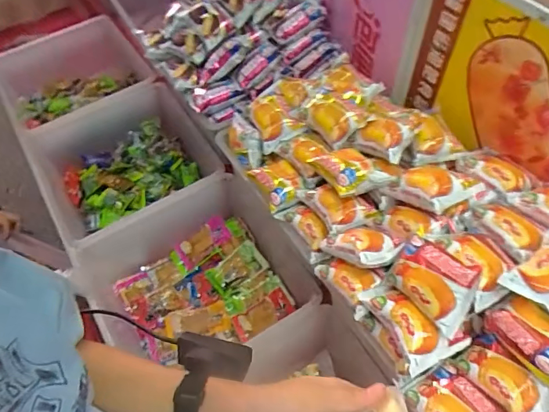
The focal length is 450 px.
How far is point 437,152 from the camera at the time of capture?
2.015 ft

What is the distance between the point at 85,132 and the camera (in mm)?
921

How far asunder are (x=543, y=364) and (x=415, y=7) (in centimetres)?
48.0

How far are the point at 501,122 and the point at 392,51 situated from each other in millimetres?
232

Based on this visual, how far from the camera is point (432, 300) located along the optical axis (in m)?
0.472

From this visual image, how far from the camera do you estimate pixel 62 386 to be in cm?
33.1

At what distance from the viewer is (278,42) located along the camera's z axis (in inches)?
28.10

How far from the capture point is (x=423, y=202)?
1.781ft

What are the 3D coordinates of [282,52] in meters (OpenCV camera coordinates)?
(0.013, -0.247, 0.721)

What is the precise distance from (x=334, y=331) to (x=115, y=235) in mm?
388

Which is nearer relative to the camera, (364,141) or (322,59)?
(364,141)

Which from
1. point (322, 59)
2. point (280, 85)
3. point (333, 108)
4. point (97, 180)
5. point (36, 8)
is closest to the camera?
point (333, 108)

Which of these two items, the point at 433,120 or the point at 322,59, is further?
the point at 322,59

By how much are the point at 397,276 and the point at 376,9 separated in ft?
1.380

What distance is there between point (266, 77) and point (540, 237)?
1.479 feet

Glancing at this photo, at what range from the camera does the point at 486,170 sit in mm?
587

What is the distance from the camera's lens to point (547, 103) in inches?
21.08

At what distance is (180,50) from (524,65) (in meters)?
0.506

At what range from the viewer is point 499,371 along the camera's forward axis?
0.468 m

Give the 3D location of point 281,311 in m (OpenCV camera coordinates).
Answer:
(0.011, 0.175, 0.747)

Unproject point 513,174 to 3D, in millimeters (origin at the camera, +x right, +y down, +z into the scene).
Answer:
(301, -40, 566)

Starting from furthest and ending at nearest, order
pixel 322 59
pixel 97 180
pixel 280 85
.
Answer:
pixel 97 180 → pixel 322 59 → pixel 280 85

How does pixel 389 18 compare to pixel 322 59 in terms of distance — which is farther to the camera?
pixel 322 59
